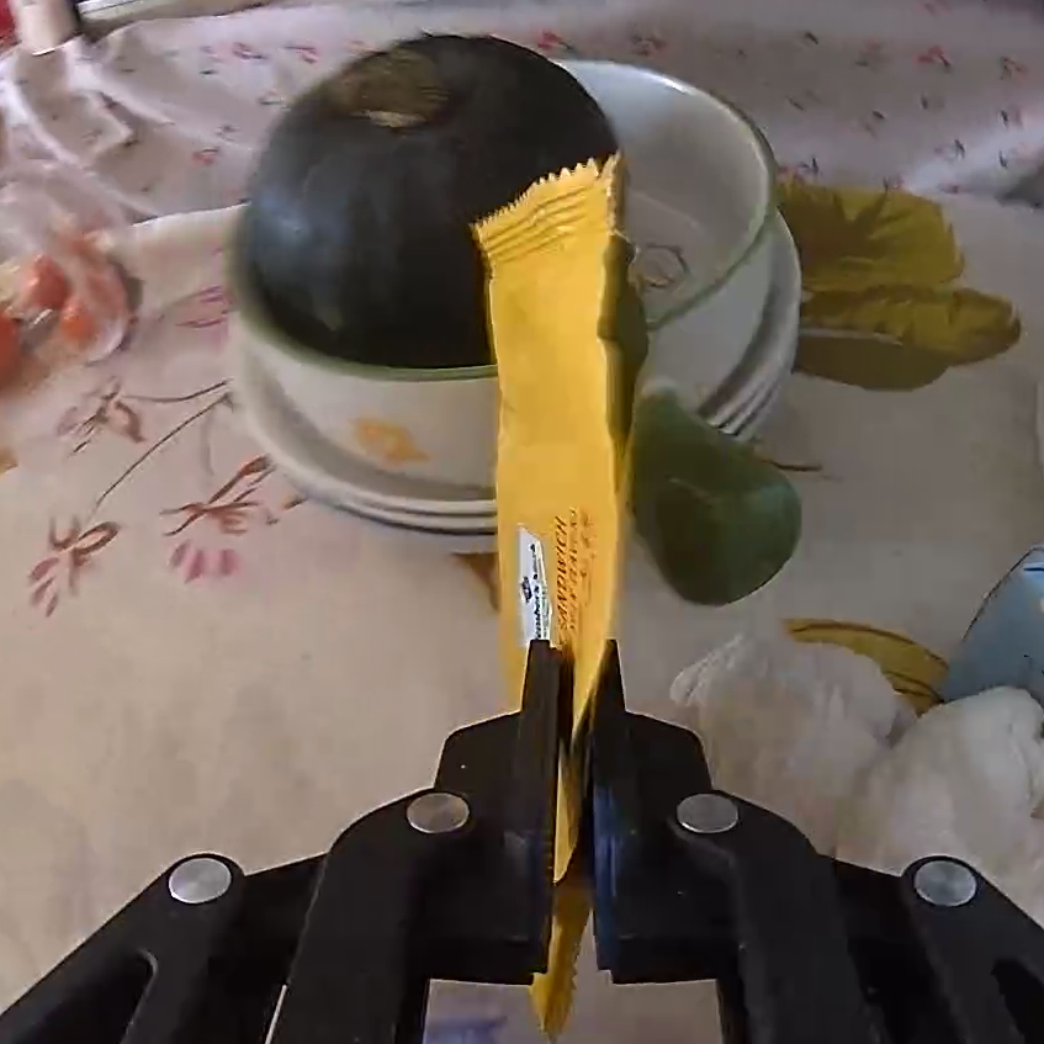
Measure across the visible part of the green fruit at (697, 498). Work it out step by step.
Real size: about 2.8 cm
Endpoints: (650, 556), (744, 442)
Size in the image = sqrt((744 - 650)^2 + (556 - 442)^2) = 148 px
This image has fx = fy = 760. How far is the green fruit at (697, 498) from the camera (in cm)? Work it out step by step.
Distance from the camera = focal length * real size / size in the image = 760 * 2.8 / 148 = 14.4 cm
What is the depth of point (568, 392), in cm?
10.2
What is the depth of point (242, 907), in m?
0.062
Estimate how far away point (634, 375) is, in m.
0.093
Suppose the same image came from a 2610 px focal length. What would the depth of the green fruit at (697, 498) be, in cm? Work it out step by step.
Distance from the camera = focal length * real size / size in the image = 2610 * 2.8 / 148 = 49.4 cm
